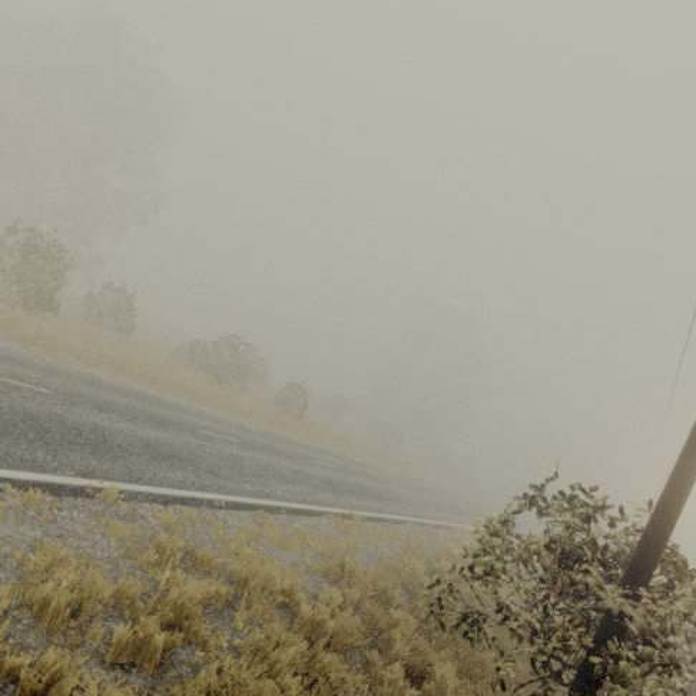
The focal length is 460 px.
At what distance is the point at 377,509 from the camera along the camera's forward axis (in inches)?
598

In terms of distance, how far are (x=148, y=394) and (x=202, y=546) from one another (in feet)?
28.1

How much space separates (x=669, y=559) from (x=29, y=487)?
817 centimetres

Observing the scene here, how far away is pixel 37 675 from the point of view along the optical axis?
3185 millimetres

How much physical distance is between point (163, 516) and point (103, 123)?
2983 cm

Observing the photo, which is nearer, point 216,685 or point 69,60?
point 216,685

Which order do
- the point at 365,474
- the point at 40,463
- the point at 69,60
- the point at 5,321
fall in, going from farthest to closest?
the point at 69,60
the point at 365,474
the point at 5,321
the point at 40,463

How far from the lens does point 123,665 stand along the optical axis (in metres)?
3.99

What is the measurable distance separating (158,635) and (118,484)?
10.6 feet

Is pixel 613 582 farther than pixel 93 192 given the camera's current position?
No

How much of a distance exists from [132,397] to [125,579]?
8.56 m

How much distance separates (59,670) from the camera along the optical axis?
334 cm

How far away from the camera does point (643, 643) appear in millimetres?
5887

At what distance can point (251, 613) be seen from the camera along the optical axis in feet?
18.8

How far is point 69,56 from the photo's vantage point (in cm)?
3000

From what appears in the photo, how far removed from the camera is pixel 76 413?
881 cm

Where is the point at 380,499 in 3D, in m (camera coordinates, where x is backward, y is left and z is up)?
(-16.98, -1.14, -5.56)

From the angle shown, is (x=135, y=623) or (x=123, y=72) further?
(x=123, y=72)

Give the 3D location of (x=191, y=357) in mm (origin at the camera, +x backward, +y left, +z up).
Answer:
(-29359, 10232, -619)

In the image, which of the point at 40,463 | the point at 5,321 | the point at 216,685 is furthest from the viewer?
the point at 5,321

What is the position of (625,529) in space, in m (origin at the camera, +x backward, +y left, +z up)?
(-6.64, -3.88, -2.55)
